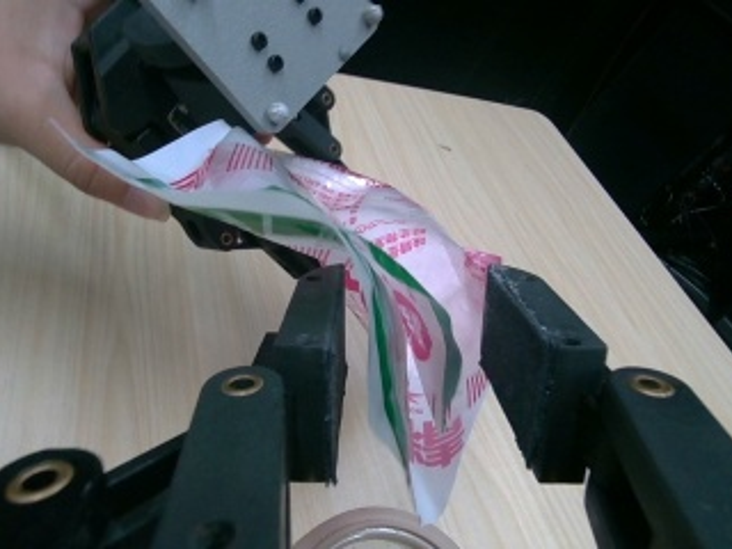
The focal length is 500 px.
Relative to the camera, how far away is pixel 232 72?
0.412 feet

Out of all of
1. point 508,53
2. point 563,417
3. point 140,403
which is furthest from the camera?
point 508,53

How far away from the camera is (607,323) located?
42.9 cm

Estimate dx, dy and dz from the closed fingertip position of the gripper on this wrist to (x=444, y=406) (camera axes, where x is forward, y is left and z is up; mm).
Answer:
(23, -11, -27)

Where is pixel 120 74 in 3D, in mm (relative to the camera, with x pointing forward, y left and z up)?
(154, 76, 62)

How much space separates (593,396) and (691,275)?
1.964 meters

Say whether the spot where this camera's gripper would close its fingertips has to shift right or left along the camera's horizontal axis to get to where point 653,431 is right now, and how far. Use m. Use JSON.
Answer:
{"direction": "right", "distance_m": 0.024}

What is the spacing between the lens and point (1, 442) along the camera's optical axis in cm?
22.0

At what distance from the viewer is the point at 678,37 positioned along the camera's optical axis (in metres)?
1.284

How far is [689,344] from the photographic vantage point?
0.454m

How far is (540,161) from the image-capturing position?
575 millimetres

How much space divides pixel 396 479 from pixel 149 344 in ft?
0.508

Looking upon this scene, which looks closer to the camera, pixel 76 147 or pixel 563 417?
pixel 563 417

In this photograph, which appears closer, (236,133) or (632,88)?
(236,133)

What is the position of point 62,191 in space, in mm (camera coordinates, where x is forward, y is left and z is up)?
(313, 191, 53)

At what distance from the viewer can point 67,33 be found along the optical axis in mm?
172

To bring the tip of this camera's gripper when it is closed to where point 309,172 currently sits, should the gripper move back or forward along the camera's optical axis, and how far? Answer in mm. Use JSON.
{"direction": "forward", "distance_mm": 80}

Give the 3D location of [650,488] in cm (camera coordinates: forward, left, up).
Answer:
(5.5, -3.2, -2.4)

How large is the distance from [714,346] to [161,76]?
52.3 cm

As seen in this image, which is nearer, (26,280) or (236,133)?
(236,133)

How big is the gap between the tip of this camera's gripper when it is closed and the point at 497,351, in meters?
0.024

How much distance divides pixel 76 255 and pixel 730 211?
2013mm

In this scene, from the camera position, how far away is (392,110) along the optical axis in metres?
0.524

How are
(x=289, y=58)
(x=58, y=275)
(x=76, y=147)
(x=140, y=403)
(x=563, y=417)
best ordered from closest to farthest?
(x=563, y=417), (x=289, y=58), (x=76, y=147), (x=140, y=403), (x=58, y=275)

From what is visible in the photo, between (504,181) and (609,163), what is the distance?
3.906ft

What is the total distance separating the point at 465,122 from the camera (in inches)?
22.42

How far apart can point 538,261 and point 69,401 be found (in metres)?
0.373
